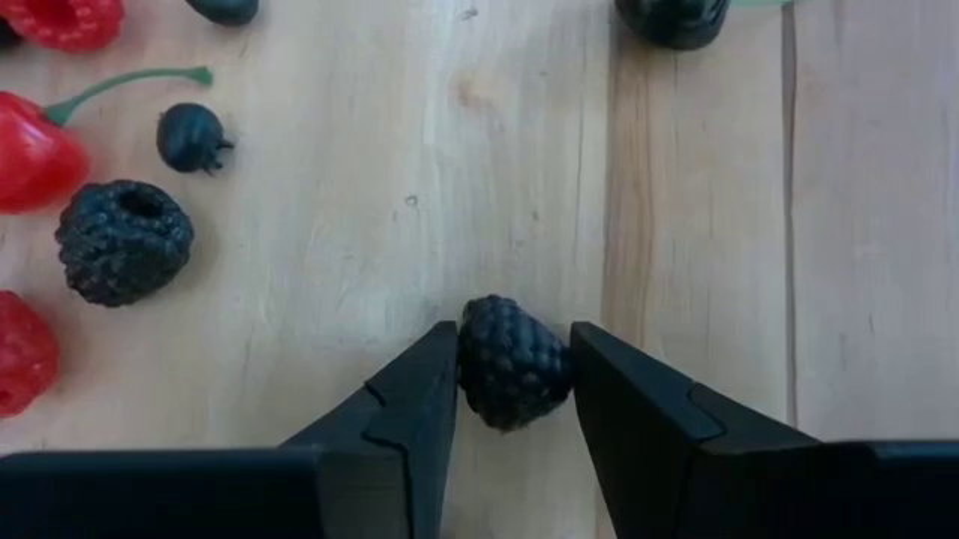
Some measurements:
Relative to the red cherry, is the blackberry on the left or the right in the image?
right
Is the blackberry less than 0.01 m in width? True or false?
false
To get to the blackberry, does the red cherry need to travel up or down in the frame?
down
